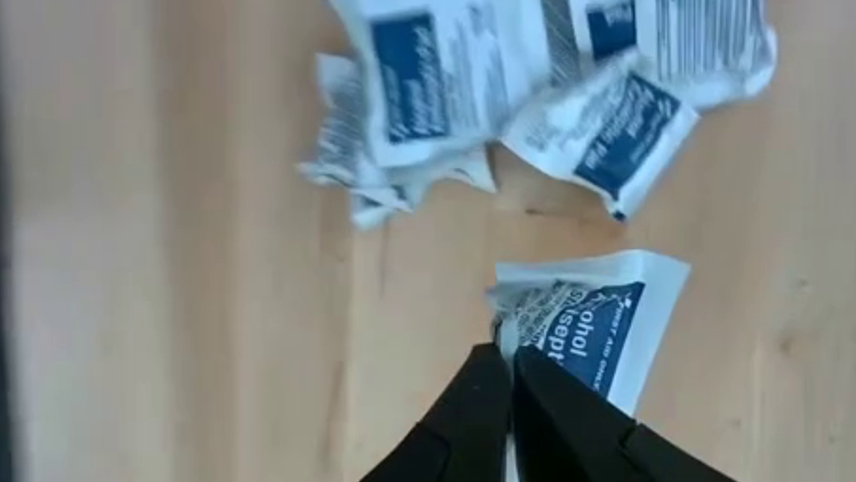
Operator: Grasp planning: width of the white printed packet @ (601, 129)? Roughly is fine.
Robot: 4 cm
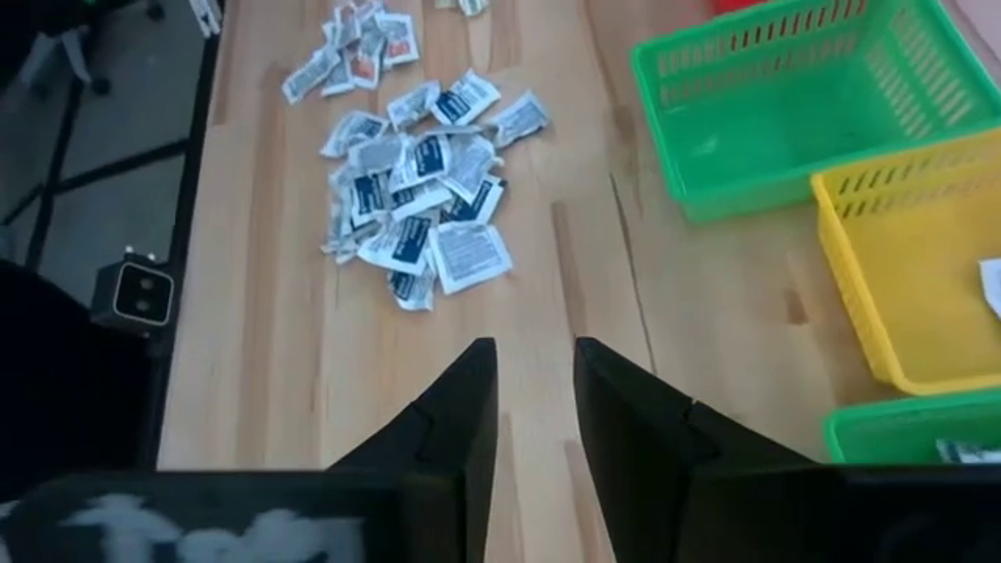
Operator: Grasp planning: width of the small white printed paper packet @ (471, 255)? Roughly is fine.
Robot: 5 cm
